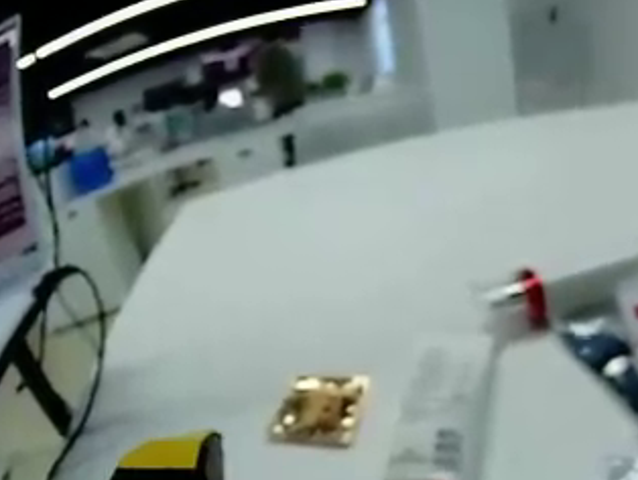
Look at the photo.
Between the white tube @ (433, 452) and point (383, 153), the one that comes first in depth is the white tube @ (433, 452).
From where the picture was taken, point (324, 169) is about 104.7 cm away.
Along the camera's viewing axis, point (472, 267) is 41.1 cm out.
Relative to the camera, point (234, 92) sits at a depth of 482.2 cm.
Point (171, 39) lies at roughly 470.7 cm from the camera.
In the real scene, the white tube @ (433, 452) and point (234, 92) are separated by 508.7 cm, point to point.
